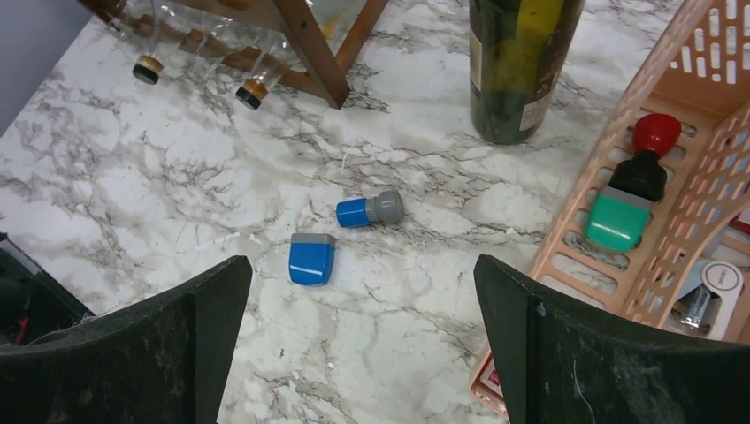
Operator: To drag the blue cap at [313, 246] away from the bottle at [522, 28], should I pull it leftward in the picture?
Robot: yes
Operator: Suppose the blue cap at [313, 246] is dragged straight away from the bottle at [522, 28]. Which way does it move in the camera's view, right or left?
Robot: left
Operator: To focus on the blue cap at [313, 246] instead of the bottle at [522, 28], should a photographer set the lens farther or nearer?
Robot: farther
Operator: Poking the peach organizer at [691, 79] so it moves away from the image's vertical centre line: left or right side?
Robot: left
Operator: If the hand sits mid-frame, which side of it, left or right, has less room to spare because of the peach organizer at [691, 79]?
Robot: right
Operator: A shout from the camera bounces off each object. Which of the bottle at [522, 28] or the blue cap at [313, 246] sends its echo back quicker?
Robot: the bottle
